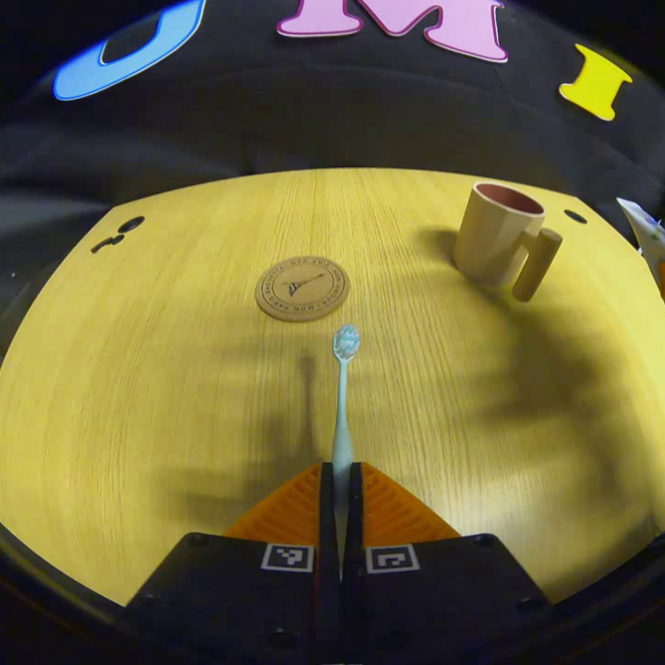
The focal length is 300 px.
Operator: Is the coaster located at (302, 289) small enough across to fit a 40 mm opening?
Robot: no
Operator: At what distance from the camera does the cup located at (503, 252) appear, in millimeters? Number only.
Robot: 234
